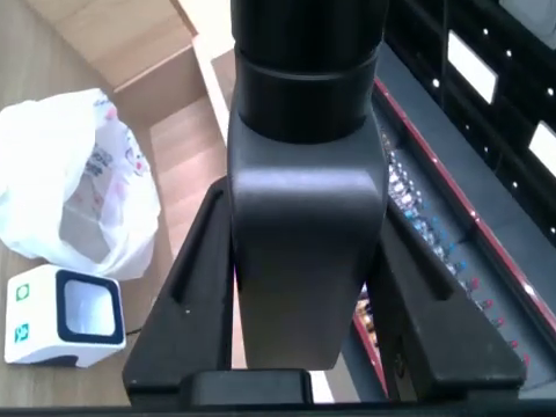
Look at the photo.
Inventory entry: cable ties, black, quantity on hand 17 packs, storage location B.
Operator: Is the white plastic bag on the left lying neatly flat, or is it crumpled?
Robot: It is crumpled.
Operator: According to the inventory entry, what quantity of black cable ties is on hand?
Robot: 17 packs
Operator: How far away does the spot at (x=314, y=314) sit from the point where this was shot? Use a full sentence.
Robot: Seen from the camera, the spot at (x=314, y=314) lies at a depth of 111 millimeters.
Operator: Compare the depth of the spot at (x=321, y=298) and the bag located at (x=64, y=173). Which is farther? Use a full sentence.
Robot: Out of the spot at (x=321, y=298) and the bag located at (x=64, y=173), the one further from the camera is the bag located at (x=64, y=173).
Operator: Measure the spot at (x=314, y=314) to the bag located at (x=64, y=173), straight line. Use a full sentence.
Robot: The actual distance between the spot at (x=314, y=314) and the bag located at (x=64, y=173) is close to 404 millimeters.
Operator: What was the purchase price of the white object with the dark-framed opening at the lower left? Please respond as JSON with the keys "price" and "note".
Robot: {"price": null, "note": "The purchase price cannot be determined from the photo."}
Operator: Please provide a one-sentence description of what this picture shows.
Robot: A black gripper extends over a scene with a white plastic bag and a white object with a dark-framed opening on the left, and a red-edged tray of many small items beside a black perforated structure on the right.
